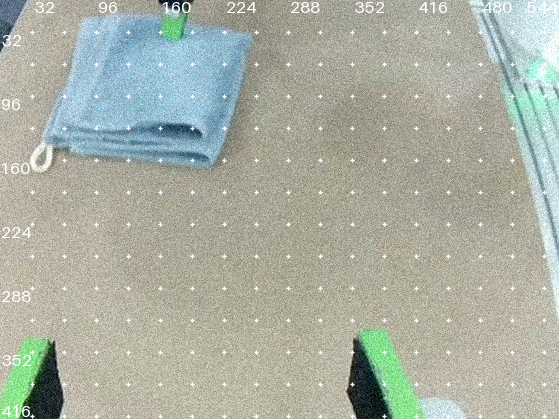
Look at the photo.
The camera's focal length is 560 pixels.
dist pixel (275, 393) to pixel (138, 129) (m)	0.280
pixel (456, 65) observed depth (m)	0.624
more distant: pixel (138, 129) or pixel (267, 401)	pixel (138, 129)
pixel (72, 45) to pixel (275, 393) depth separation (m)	0.203
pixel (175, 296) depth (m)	0.447
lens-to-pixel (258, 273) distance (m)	0.464
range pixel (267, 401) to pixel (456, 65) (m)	0.439
